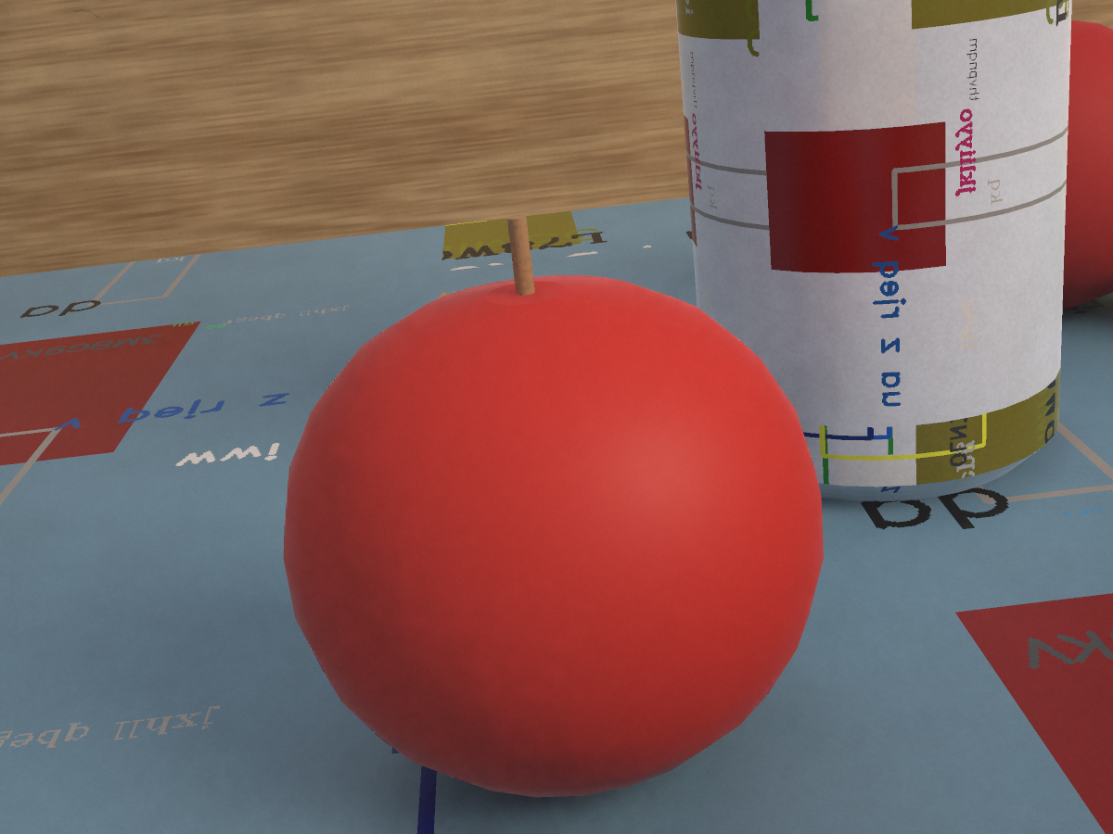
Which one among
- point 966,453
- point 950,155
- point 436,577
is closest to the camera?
point 436,577

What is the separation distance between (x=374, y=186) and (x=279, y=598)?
41.8cm

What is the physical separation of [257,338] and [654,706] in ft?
0.929

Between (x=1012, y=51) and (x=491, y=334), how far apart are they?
12.0 centimetres

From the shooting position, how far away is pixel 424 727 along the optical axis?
0.164 m

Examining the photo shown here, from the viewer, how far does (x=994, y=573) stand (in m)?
0.233

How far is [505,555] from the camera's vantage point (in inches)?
6.00

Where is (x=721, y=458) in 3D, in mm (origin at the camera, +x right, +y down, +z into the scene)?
(20, 5, 160)

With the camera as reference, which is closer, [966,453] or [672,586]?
[672,586]

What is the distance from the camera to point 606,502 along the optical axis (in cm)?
15.3

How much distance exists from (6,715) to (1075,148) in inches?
10.19

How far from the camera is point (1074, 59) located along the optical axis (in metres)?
0.322

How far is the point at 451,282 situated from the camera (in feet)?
1.494

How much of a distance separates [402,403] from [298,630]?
92 millimetres

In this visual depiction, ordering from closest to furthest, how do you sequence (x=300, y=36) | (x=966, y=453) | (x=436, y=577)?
(x=436, y=577)
(x=966, y=453)
(x=300, y=36)

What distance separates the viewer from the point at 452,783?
193mm

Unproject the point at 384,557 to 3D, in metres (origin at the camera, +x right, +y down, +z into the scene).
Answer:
(-0.020, 0.016, 0.158)

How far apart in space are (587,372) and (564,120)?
1.628 ft

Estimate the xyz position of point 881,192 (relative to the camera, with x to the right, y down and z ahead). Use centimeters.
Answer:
(5.7, -3.9, 23.6)

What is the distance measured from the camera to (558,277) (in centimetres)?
18.7

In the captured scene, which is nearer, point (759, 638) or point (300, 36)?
point (759, 638)

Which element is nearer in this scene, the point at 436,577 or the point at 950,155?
the point at 436,577

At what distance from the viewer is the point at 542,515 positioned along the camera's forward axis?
0.153 meters
